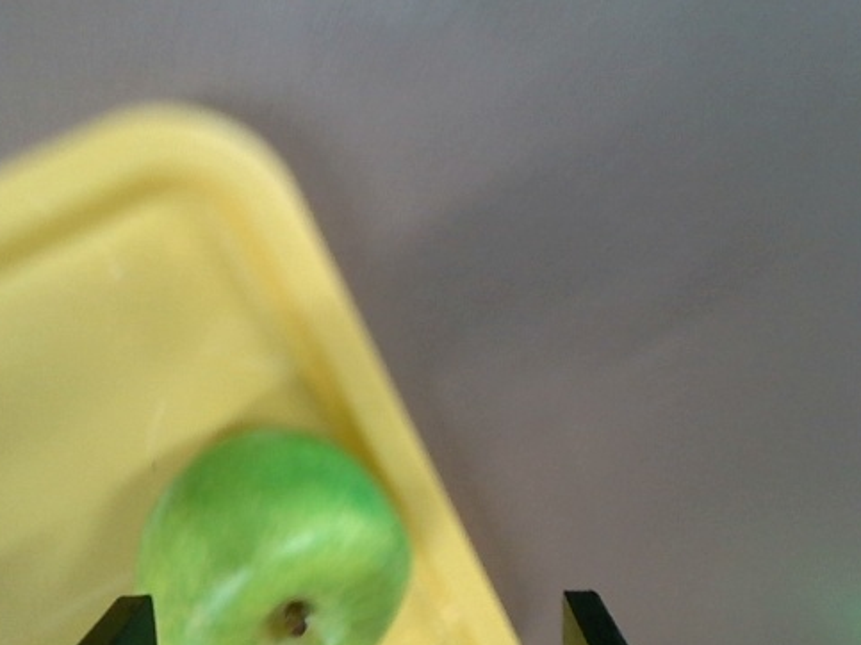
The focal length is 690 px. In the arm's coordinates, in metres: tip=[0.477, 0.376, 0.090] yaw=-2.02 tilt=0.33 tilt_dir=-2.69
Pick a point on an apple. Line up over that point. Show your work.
Apple: at (273, 572)
Where the gripper would land: (341, 550)
Gap right in the image ≈ -0.018 m
Gap up in the image ≈ -0.001 m
Image right, in the arm's axes = (cos(yaw), sin(yaw)) = (cos(-2.02), sin(-2.02)) = (-0.434, -0.901)
Image up, in the arm's axes = (-sin(yaw), cos(yaw)) = (0.901, -0.434)
Move = gap right × image right + gap up × image up = -0.018 × (-0.434, -0.901) + (-0.001) × (0.901, -0.434) = (0.007, 0.017) m
Target = tip + move = (0.477, 0.376) + (0.007, 0.017) = (0.484, 0.393) m
Distance to move = √(0.007² + 0.017²) = 0.018 m
Lined up before the move (within 0.02 m)? 0.018 < 0.02, so yes
